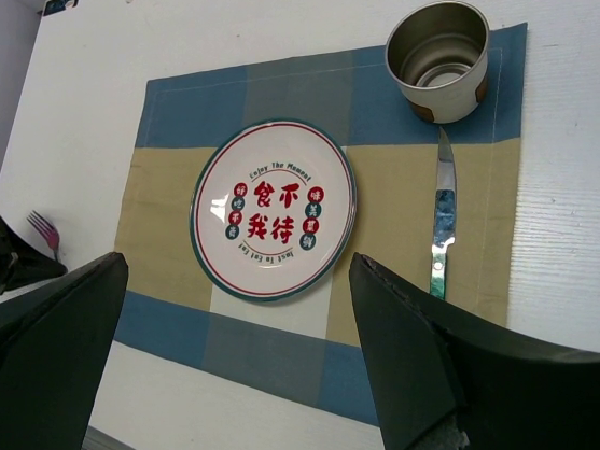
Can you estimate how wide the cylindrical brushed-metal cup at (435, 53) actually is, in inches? About 3.0 inches.
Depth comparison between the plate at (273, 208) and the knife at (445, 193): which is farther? The plate.
